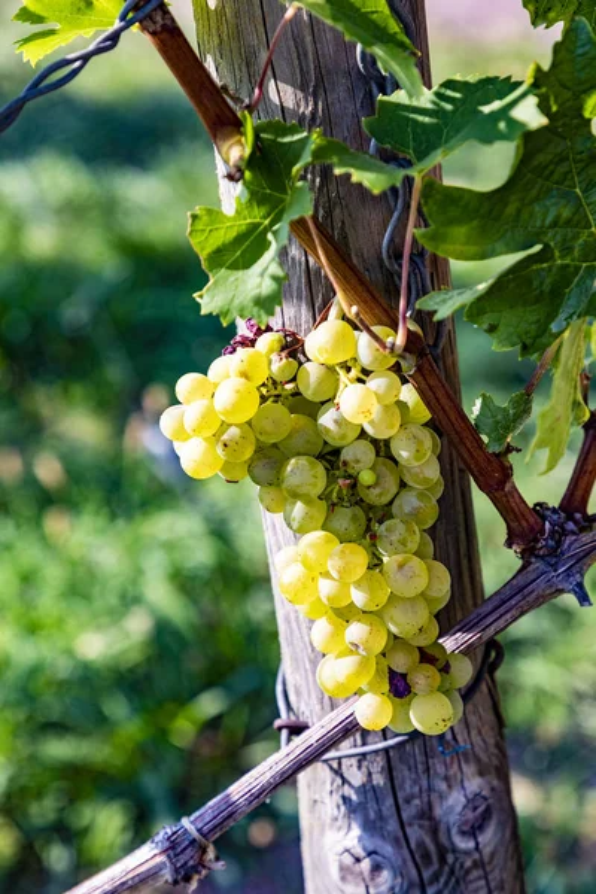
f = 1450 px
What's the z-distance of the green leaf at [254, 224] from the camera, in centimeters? 53.2 centimeters
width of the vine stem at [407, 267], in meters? 0.003 meters
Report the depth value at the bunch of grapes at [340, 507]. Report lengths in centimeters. 57.9 centimeters
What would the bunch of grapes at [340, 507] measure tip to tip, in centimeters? 17.3 centimeters
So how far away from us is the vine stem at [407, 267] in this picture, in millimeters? 541 millimeters
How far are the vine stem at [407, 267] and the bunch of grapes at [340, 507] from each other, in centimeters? 10.1 centimeters
